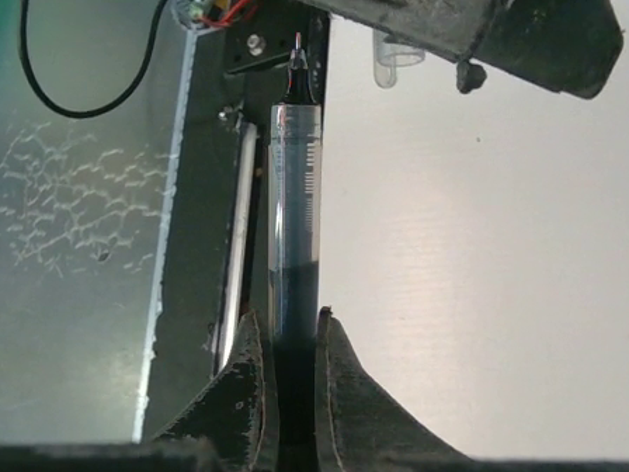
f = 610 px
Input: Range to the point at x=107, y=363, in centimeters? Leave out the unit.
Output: 43.7
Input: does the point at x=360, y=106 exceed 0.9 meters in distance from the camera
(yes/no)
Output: No
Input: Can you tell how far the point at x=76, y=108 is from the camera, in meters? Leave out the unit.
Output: 0.552
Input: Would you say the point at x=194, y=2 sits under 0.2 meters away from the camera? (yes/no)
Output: No
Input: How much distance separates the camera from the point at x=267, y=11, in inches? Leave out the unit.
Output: 17.5
